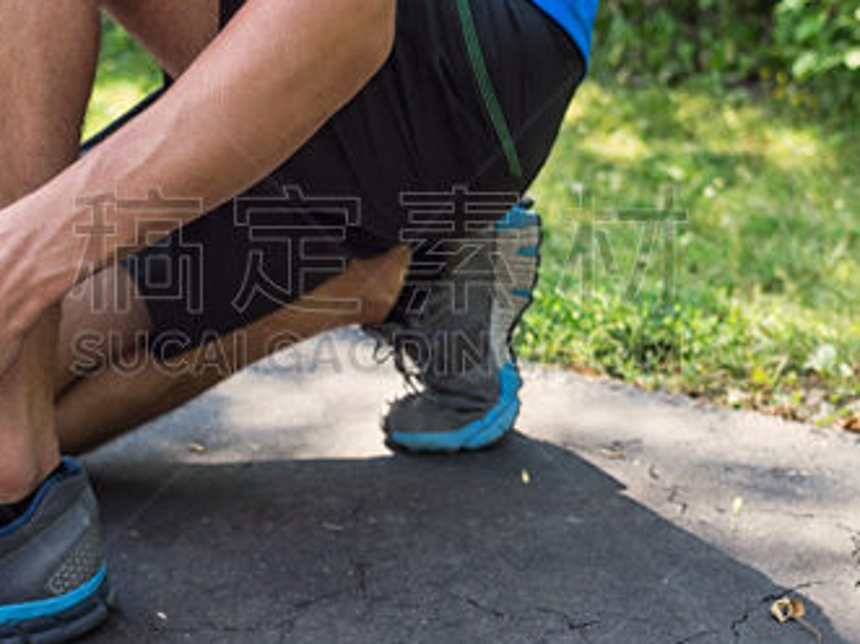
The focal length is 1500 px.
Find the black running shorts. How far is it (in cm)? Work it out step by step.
Position in the image: (375, 146)
Opposite edges: (151, 338), (541, 11)
Apparent size = sqrt((541 - 151)^2 + (338 - 11)^2) = 509 px
Real size: about 34.4 cm
Distance from the camera = focal length * real size / apparent size = 1500 * 34.4 / 509 = 101.4 cm
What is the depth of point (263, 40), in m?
0.82
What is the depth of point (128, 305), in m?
1.10
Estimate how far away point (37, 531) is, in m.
0.95
